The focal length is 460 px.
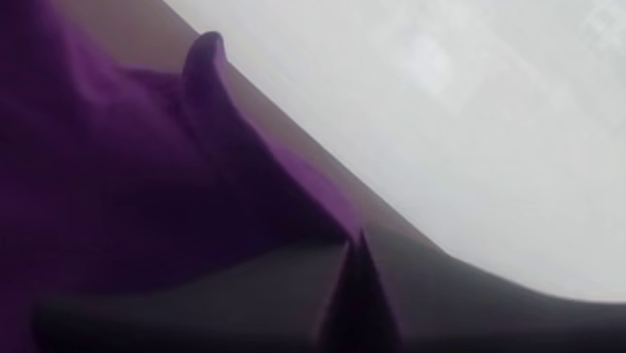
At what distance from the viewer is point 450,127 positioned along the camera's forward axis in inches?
12.03

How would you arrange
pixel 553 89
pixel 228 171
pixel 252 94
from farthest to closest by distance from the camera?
1. pixel 553 89
2. pixel 252 94
3. pixel 228 171

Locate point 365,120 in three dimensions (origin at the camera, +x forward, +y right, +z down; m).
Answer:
(0.289, 0.033, -0.035)

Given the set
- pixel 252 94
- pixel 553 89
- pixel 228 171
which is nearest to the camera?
pixel 228 171

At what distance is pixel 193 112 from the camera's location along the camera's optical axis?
160mm

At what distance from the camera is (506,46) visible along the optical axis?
1.189 feet

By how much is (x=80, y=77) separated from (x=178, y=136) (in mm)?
51

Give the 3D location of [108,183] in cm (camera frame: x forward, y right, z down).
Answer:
(16.6, -7.9, 0.5)

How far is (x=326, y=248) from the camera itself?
85mm

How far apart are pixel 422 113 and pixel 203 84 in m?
0.184

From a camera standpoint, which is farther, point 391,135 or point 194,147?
point 391,135

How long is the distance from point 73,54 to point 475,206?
247mm

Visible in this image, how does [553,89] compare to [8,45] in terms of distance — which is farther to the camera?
[553,89]

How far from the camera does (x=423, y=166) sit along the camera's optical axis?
0.942ft

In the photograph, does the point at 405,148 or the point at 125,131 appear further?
the point at 405,148

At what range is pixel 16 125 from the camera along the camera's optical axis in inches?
6.62

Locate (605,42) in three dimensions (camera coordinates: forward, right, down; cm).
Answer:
(31.0, 23.7, -10.3)

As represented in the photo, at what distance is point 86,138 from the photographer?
0.165 meters

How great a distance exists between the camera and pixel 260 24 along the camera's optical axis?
0.982 feet

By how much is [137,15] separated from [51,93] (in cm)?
13.4

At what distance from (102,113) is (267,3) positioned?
0.182 m

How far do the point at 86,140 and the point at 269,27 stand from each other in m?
0.171

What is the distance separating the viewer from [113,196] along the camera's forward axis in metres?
0.167
